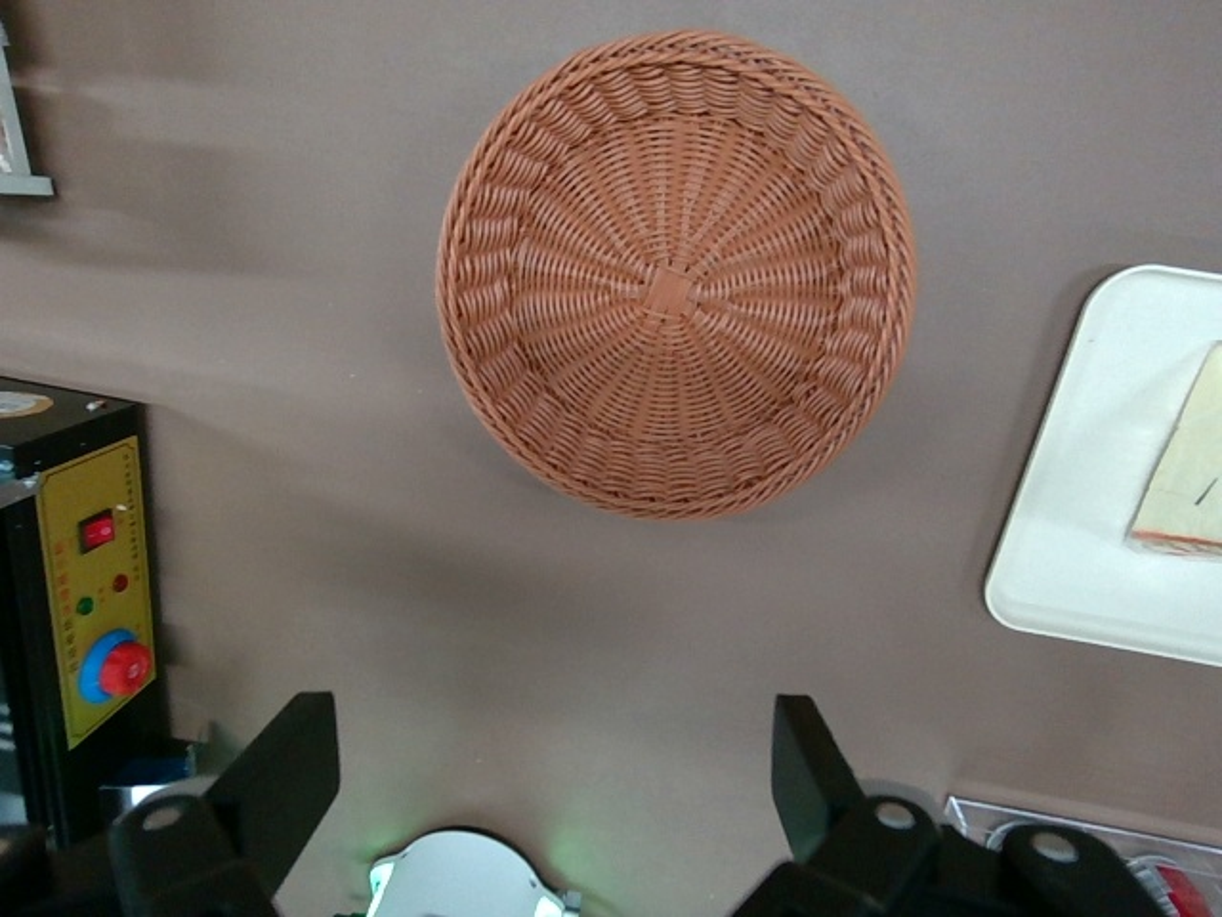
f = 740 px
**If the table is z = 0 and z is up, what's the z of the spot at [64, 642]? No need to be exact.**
Its height is 11 centimeters.

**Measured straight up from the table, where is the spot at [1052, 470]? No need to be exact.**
It's 0 centimeters up.

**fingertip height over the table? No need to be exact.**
The tips are 39 centimeters up.

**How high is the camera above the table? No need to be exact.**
The camera is at 52 centimeters.

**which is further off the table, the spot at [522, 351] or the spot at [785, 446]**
It's the spot at [785, 446].

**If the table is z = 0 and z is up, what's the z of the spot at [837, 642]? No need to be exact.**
Its height is 0 centimeters.

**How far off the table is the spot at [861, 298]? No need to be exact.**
Its height is 3 centimeters.

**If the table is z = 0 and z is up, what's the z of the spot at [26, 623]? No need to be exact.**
It's 13 centimeters up.

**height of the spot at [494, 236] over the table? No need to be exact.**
Its height is 3 centimeters.

